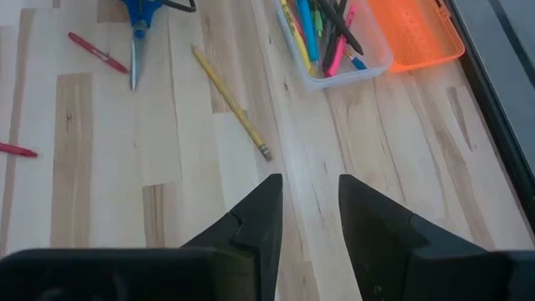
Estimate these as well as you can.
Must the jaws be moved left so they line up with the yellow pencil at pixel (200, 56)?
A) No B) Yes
B
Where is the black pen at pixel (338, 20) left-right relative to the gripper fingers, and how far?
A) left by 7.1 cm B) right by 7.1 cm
B
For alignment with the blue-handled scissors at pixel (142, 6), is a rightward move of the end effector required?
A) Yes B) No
B
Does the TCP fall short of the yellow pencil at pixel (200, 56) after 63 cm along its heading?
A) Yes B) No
B
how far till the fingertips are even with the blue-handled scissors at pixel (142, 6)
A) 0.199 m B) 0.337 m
B
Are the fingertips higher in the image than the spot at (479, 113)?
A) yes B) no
B
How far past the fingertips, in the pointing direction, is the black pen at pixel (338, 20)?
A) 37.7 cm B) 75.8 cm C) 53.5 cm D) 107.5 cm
A
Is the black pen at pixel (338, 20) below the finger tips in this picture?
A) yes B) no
B
